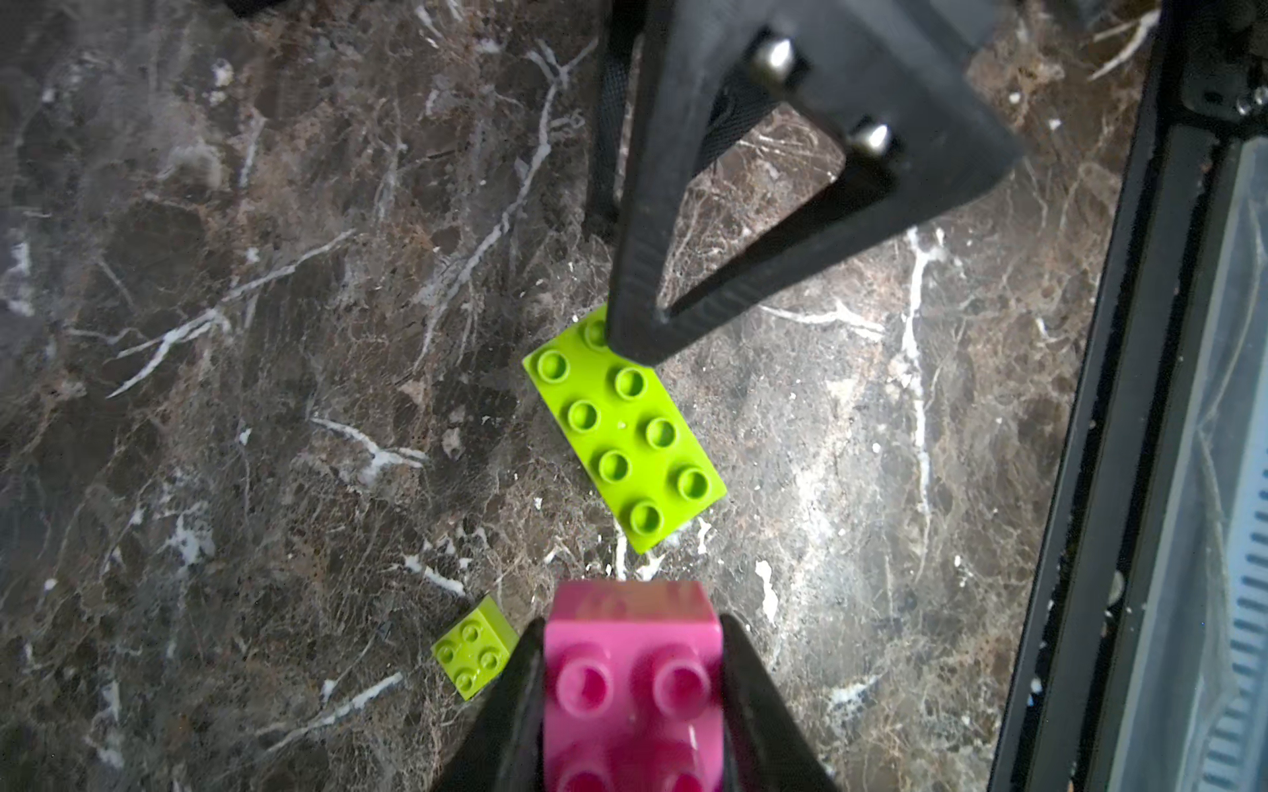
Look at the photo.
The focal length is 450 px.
First claim: the pink brick at (631, 730) is nearer the camera than the lime green brick at (623, 424). Second claim: the lime green brick at (623, 424) is nearer the camera than the pink brick at (631, 730). Which is true, the first claim or the second claim?

the first claim

If the true camera distance of the lime green brick at (623, 424) were mistakenly recorded as the distance of the pink brick at (631, 730), would the recorded value for the pink brick at (631, 730) be too high or too low?

too high

